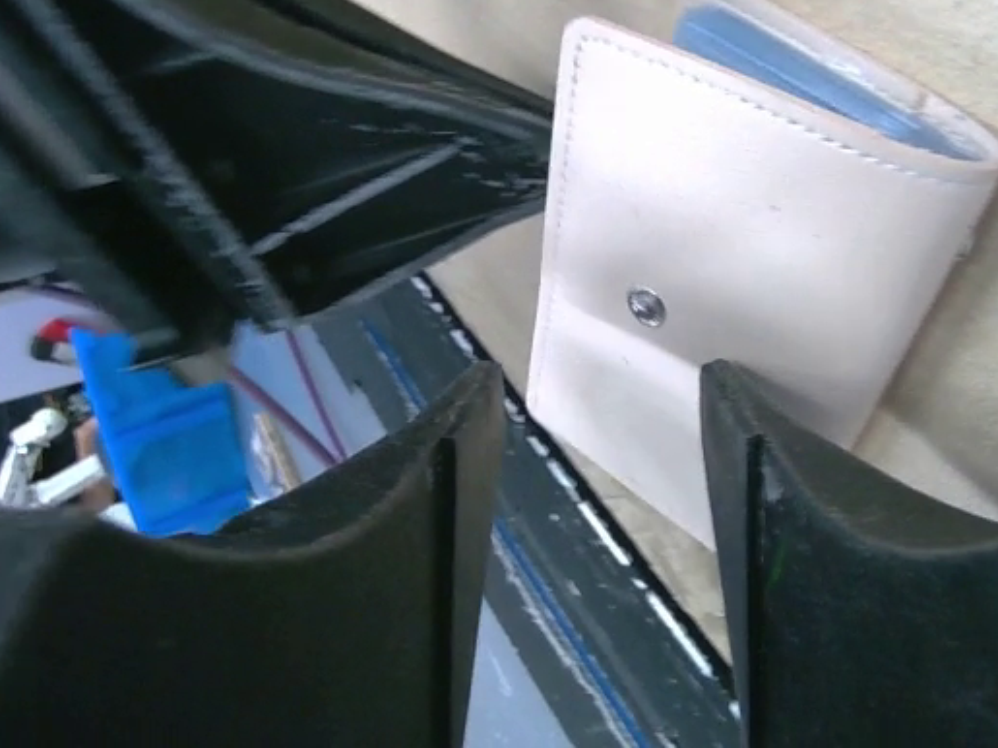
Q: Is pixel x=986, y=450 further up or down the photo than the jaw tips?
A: Down
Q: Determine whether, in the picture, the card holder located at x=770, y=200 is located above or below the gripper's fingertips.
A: Above
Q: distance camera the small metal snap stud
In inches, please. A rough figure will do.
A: 6 inches
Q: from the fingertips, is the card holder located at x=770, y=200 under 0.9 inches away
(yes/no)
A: No
